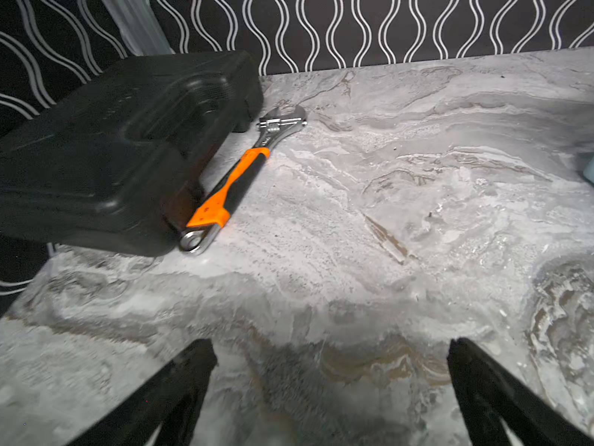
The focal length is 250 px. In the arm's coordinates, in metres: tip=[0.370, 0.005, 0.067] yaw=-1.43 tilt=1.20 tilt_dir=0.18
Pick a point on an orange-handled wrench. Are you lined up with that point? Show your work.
Orange-handled wrench: at (220, 204)
Spot straight below the gripper: (343, 386)
Offset right in the image ≈ -0.099 m
Offset up in the image ≈ 0.121 m
Image right, in the arm's axes = (cos(yaw), sin(yaw)) = (cos(-1.43), sin(-1.43)) = (0.140, -0.990)
Image up, in the arm's axes = (-sin(yaw), cos(yaw)) = (0.990, 0.140)
Move = offset right · image right + offset up · image up = -0.099 · (0.140, -0.990) + 0.121 · (0.990, 0.140) = (0.106, 0.115) m
New position = tip + move = (0.370, 0.005) + (0.106, 0.115) = (0.476, 0.120) m
Length of the move = √(0.106² + 0.115²) = 0.156 m
Lined up (within 0.02 m)? 0.156 ≥ 0.02, so no
